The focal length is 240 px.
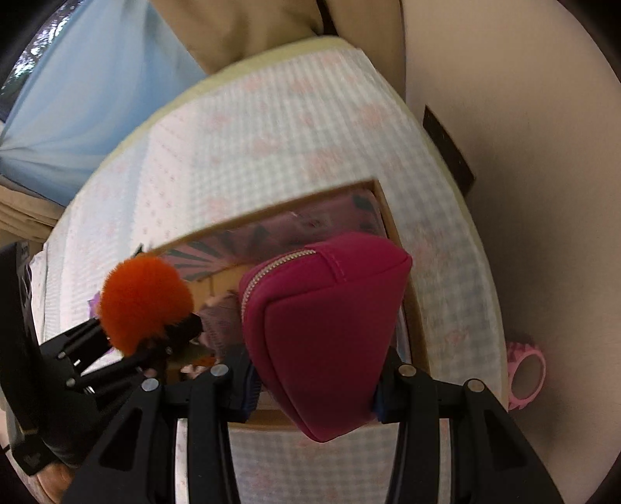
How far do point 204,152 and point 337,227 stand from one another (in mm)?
293

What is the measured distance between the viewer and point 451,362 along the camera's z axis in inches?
7.42

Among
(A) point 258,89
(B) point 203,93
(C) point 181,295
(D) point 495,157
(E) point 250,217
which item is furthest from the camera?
(B) point 203,93

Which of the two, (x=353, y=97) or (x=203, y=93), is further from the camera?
(x=203, y=93)

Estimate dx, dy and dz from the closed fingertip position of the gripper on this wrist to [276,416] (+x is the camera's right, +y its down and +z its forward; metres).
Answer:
(-0.026, 0.078, 0.021)

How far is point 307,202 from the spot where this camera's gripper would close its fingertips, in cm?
9.1

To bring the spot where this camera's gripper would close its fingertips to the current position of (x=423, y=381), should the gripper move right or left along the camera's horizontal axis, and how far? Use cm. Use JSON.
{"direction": "right", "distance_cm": 3.8}

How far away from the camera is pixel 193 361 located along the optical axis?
0.411 ft

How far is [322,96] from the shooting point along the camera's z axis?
30.1cm

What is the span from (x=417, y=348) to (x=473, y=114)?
0.42m

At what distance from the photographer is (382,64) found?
1.408 feet

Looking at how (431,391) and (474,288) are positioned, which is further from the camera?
(474,288)

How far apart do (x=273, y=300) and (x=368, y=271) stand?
0.088 ft

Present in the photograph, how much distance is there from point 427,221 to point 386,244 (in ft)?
0.61

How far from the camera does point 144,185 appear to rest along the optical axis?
38.5cm

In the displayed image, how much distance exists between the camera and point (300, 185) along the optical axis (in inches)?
10.90

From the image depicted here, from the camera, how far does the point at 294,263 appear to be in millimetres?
66

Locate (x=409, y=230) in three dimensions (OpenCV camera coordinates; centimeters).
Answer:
(10.2, -3.3, 23.0)

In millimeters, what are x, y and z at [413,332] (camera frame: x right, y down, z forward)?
(64, 43, 135)

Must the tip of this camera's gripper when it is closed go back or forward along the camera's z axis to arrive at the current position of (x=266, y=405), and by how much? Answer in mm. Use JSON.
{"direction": "forward", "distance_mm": 37}

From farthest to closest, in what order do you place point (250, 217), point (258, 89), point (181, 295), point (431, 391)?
point (258, 89)
point (250, 217)
point (181, 295)
point (431, 391)

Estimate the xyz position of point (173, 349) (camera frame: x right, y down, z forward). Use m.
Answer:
(-0.083, 0.053, 0.121)

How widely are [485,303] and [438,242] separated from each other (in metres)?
0.08

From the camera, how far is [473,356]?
0.597 ft

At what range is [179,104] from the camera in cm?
42.1

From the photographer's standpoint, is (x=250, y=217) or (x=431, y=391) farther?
(x=250, y=217)

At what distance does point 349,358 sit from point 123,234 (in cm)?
51.0
